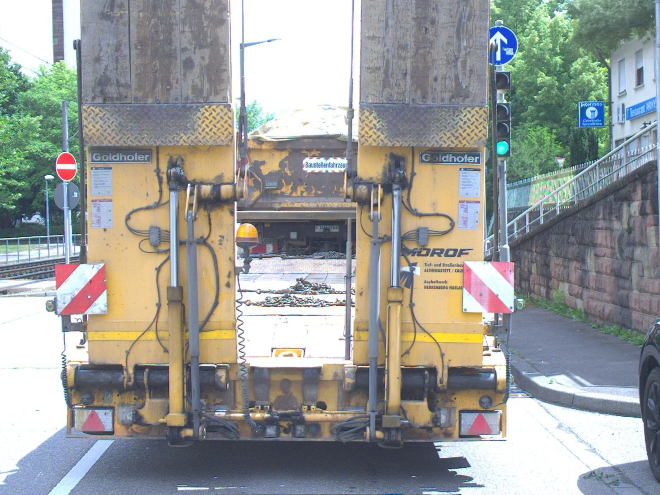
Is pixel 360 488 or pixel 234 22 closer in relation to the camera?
pixel 234 22

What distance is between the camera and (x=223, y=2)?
748 cm

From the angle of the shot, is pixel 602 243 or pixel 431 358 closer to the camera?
pixel 431 358

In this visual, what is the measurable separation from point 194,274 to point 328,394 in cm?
105

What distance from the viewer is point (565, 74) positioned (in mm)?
76751

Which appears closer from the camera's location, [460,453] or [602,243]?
[460,453]

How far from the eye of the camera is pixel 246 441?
794 cm

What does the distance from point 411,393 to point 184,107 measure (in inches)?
77.1

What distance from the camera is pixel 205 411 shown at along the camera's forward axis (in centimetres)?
774

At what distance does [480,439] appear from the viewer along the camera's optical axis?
26.0 feet

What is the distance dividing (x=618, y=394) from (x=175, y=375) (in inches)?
185

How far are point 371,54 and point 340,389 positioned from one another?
187 centimetres

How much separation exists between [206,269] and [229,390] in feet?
2.21

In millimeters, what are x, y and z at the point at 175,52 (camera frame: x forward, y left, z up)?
(7538, 825, 1035)

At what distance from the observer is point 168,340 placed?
7.81 meters

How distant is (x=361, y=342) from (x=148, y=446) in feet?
4.41

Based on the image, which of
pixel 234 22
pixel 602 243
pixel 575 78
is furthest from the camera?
pixel 575 78

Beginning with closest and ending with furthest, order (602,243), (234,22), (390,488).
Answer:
(234,22) → (390,488) → (602,243)

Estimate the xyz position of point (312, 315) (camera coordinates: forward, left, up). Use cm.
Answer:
(972, 12, -47)

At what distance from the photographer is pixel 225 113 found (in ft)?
24.7

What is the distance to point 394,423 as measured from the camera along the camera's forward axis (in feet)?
25.0

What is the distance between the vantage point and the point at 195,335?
25.2 feet

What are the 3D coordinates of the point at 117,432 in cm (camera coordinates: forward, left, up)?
(795, 119, -103)
